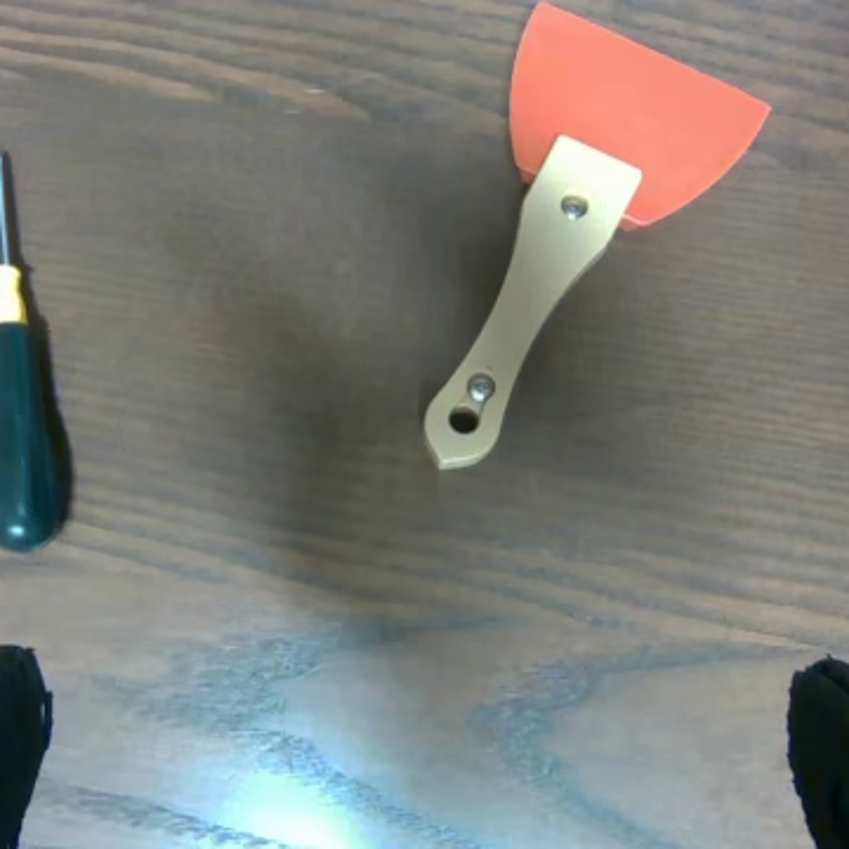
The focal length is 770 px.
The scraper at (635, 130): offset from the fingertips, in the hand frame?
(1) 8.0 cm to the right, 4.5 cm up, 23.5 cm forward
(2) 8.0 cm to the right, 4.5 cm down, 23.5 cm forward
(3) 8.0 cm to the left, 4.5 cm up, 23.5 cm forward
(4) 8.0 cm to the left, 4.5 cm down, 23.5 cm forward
(1)
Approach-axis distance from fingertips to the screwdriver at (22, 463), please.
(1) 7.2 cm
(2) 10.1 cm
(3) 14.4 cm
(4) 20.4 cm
(3)
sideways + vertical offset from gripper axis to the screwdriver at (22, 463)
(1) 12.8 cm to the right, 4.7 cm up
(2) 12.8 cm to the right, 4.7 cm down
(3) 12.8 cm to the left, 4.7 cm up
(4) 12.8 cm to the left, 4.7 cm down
(4)
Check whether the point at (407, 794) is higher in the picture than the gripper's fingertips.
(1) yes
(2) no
(2)
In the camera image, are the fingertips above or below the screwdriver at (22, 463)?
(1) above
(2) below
(2)
